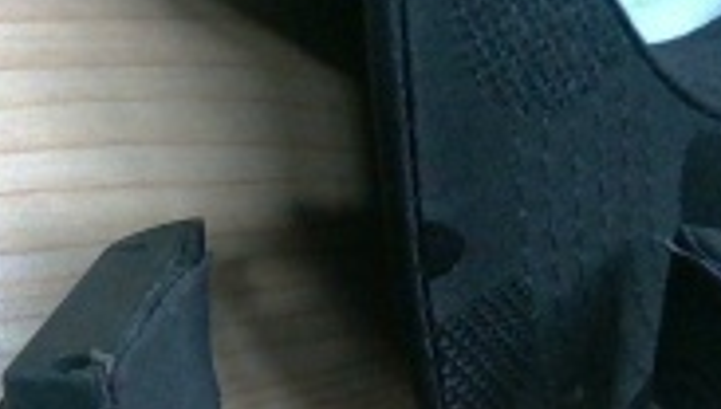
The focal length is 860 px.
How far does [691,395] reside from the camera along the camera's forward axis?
0.091 metres

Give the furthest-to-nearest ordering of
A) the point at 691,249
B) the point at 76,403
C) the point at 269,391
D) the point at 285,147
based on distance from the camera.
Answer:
the point at 285,147, the point at 269,391, the point at 691,249, the point at 76,403

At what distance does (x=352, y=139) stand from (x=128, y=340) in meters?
0.092

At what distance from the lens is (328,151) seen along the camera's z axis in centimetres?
15.9

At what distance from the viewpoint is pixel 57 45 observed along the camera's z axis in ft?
0.493

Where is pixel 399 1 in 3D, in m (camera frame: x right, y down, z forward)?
(0.003, -0.018, 0.077)

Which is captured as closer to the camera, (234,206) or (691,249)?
(691,249)

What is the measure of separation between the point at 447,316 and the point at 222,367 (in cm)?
4.5

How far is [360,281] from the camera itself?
0.147 m

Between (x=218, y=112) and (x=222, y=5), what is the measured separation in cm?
2.6

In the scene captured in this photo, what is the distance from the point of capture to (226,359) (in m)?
0.130

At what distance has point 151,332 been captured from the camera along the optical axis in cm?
7.9

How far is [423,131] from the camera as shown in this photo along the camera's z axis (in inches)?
3.63

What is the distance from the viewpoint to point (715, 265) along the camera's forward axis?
3.49 inches

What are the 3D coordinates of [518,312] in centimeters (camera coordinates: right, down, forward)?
(1.9, 1.3, 10.4)

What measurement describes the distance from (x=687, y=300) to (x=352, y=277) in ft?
0.215

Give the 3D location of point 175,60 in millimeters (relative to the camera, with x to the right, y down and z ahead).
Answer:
(-34, -26, 157)

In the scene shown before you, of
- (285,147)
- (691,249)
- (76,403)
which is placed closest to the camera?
(76,403)

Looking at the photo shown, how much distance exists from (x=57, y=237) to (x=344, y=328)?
1.87 inches

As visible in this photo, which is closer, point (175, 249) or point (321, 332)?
point (175, 249)

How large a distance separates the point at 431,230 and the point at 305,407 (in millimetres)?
48

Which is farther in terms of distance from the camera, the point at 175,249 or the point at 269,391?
the point at 269,391

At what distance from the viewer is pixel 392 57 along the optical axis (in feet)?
0.293
